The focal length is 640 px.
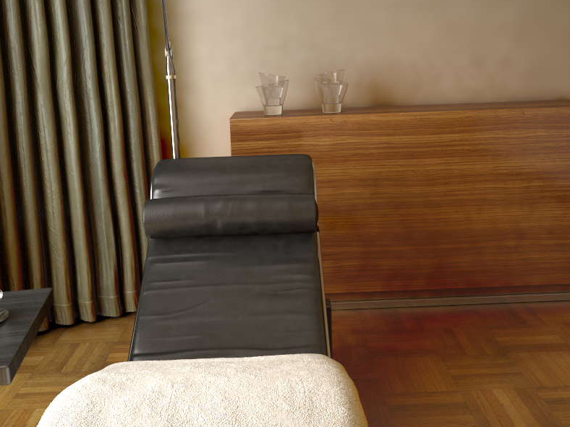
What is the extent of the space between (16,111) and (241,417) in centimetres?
189

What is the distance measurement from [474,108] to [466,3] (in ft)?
2.01

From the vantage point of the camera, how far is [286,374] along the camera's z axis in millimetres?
1327

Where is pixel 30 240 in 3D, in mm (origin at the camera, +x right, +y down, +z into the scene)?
(-1072, 111, 2705)

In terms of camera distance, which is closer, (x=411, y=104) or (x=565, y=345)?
(x=565, y=345)

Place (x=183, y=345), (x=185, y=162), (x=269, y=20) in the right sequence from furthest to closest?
(x=269, y=20), (x=185, y=162), (x=183, y=345)

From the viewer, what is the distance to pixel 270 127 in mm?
2755

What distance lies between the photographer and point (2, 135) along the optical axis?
8.26ft

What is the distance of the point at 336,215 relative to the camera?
2850 mm

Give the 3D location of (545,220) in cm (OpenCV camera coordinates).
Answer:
(117, 3, 287)

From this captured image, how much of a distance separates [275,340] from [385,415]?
51cm

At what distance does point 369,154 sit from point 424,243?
1.57 feet

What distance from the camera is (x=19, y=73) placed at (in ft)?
8.30

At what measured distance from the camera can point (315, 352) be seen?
1.83m

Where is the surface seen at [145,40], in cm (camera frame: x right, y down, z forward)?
(-63, -79, 286)

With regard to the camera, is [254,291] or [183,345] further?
[254,291]

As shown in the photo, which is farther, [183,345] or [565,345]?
[565,345]

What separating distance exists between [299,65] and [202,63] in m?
0.48

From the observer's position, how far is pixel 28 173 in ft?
8.64

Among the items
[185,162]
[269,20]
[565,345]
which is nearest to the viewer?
[185,162]

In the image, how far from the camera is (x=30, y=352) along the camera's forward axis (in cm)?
265

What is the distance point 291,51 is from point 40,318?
1898 mm

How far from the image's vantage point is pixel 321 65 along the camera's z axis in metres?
3.13
